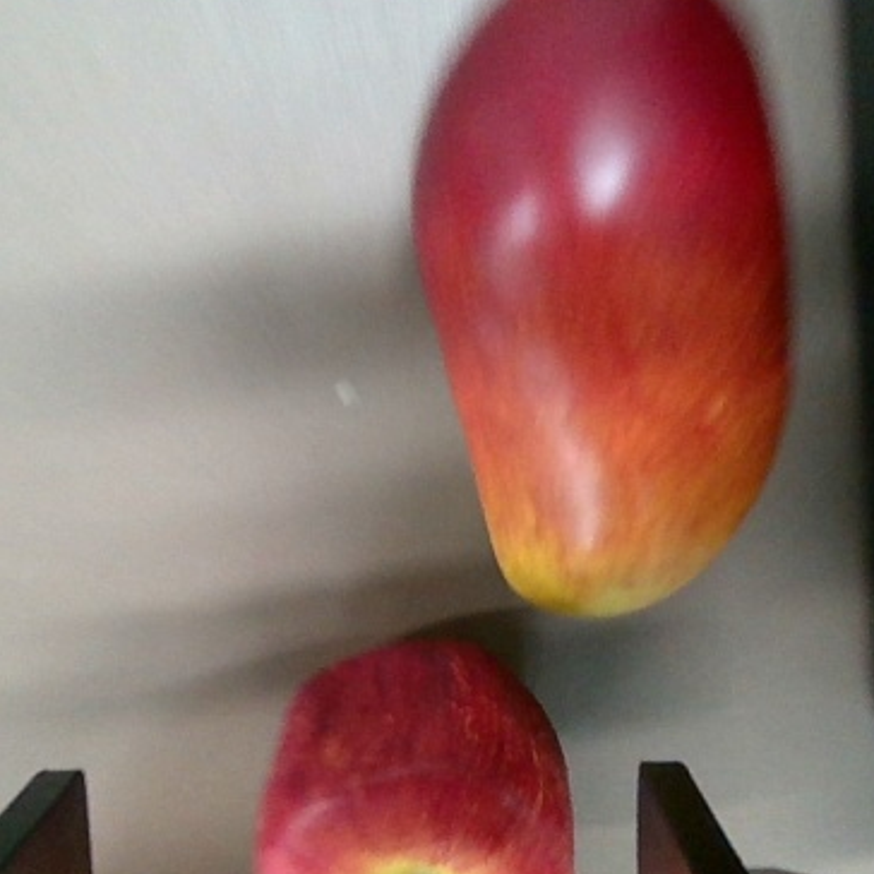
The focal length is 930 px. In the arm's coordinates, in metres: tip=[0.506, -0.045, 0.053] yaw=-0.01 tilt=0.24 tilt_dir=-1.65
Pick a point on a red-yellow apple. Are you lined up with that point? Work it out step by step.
Red-yellow apple: pixel (416, 839)
Where the gripper would land: (374, 736)
Error right in the picture ≈ 0.008 m
Error up in the picture ≈ -0.013 m
Picture right, in the arm's axes = (cos(yaw), sin(yaw)) = (cos(-0.01), sin(-0.01)) = (1.000, -0.010)
Picture up, in the arm's axes = (-sin(yaw), cos(yaw)) = (0.010, 1.000)
Move = error right × picture right + error up × picture up = 0.008 × (1.000, -0.010) + (-0.013) × (0.010, 1.000) = (0.008, -0.013) m
Target = tip + move = (0.506, -0.045) + (0.008, -0.013) = (0.514, -0.058) m
Distance to move = √(0.008² + (-0.013)²) = 0.015 m
Lined up (within 0.02 m)? 0.015 < 0.02, so yes
